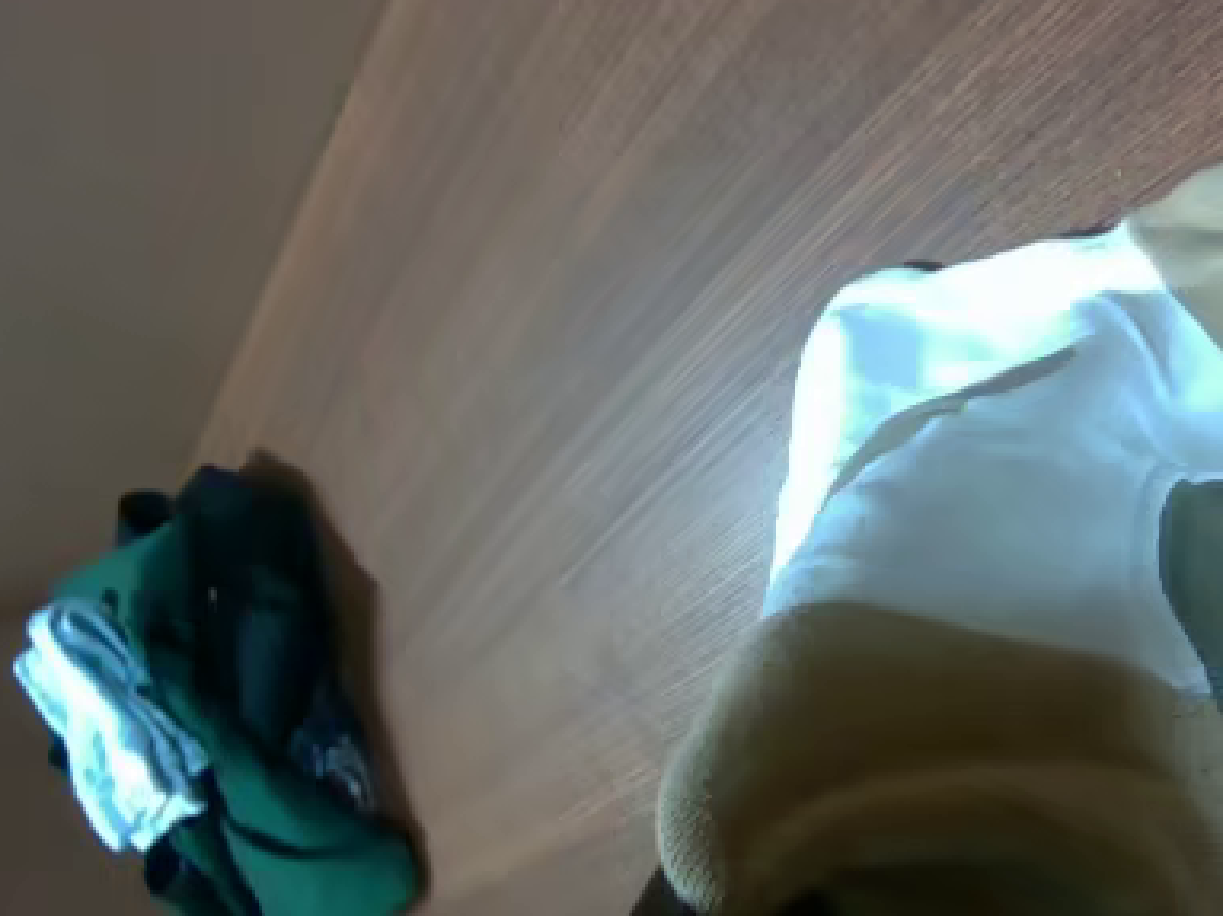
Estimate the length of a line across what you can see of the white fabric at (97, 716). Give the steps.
Actual size ≈ 14.0 cm
Endpoints: (32, 620), (171, 823)
Size in pixels = sqrt((171 - 32)^2 + (823 - 620)^2) = 246 px
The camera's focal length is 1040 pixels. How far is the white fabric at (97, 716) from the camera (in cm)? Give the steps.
Distance from the camera = focal length * actual size / size in pixels = 1040 * 14.0 / 246 = 59.2 cm
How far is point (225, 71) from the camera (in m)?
0.473
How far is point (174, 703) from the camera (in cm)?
57.6
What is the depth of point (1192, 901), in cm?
12.8
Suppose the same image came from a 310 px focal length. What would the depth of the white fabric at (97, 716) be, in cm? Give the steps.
Distance from the camera = focal length * actual size / size in pixels = 310 * 14.0 / 246 = 17.6 cm
